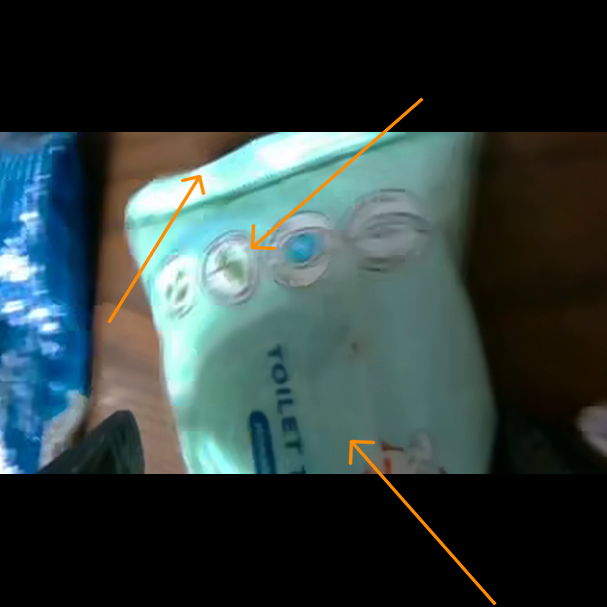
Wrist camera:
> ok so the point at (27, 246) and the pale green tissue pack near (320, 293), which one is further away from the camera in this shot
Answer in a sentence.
Of the point at (27, 246) and the pale green tissue pack near (320, 293), the one farther from the camera is the point at (27, 246).
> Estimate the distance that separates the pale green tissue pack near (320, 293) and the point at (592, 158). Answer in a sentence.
The real-world distance between the pale green tissue pack near (320, 293) and the point at (592, 158) is approximately 5.0cm.
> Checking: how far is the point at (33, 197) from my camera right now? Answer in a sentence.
Relative to the camera, the point at (33, 197) sits at a depth of 15.7cm.
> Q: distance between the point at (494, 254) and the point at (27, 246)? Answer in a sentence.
Measured in 3D, the distance from the point at (494, 254) to the point at (27, 246) is 14.1cm.
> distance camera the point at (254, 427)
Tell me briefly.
The depth of the point at (254, 427) is 8.9cm.
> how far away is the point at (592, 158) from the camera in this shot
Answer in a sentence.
Seen from the camera, the point at (592, 158) lies at a depth of 8.3cm.
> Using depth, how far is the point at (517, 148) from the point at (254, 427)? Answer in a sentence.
Measured in 3D, the distance from the point at (517, 148) to the point at (254, 427) is 6.8cm.
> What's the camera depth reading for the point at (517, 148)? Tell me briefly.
The camera depth at the point at (517, 148) is 9.0cm.
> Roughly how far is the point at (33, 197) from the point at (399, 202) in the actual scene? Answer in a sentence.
The vector from the point at (33, 197) to the point at (399, 202) has a length of 12.6cm.
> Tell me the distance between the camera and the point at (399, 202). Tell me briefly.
The point at (399, 202) lies at roughly 8.3cm from the camera.
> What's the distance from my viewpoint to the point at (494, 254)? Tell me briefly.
The camera depth at the point at (494, 254) is 9.5cm.
